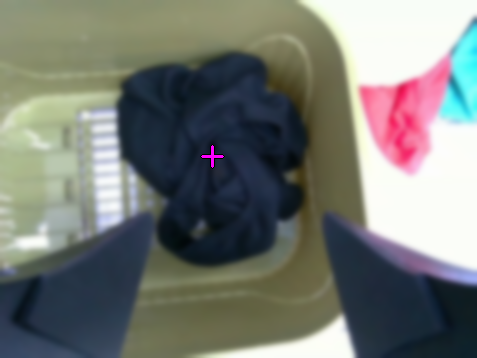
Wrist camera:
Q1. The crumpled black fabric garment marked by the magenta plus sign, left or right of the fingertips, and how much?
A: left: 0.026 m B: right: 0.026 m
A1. A

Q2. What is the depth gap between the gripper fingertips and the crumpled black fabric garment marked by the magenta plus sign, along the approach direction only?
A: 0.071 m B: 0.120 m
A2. B

